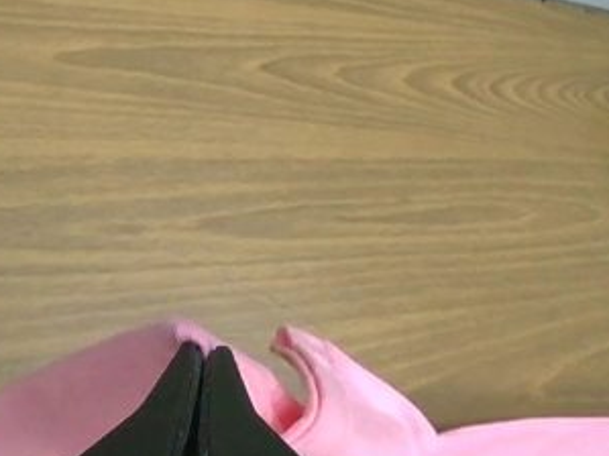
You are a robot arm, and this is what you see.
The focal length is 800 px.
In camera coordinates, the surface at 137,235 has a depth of 0.317 metres.
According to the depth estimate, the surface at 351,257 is 0.379 metres from the camera.
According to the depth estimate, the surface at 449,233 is 0.421 metres from the camera.
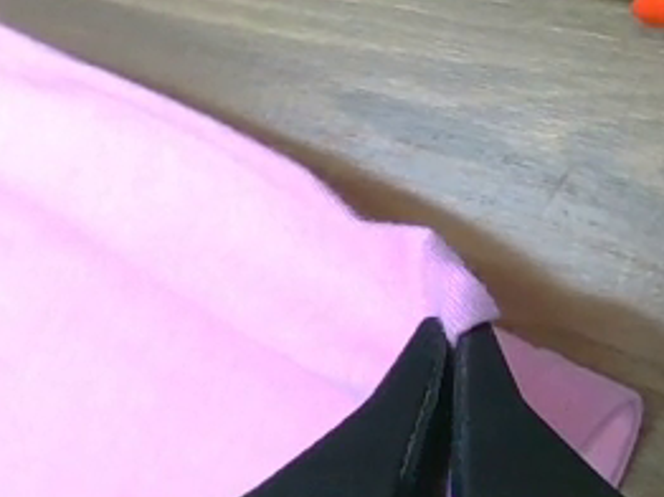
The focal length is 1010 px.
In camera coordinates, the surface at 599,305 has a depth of 0.197 metres.
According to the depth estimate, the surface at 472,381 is 0.116 metres from the camera.
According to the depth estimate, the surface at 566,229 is 0.203 metres from the camera.
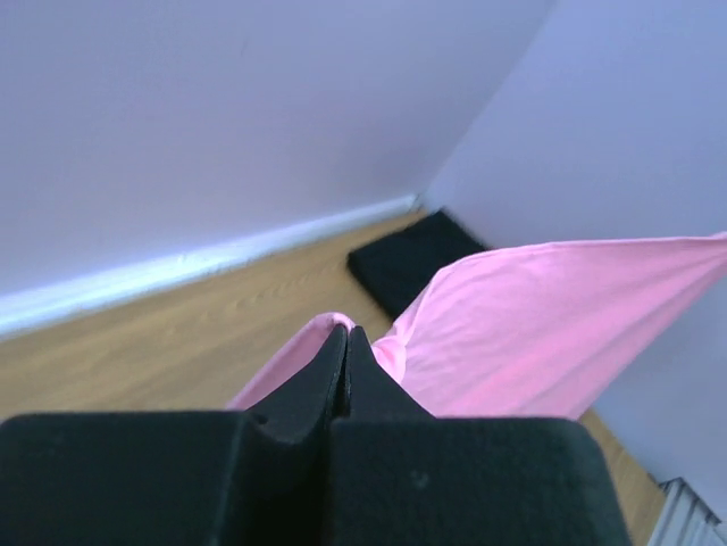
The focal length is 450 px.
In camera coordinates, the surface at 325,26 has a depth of 0.480 metres.
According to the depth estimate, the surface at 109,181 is 0.475 metres from the camera.
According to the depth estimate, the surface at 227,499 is 0.035 metres from the camera.
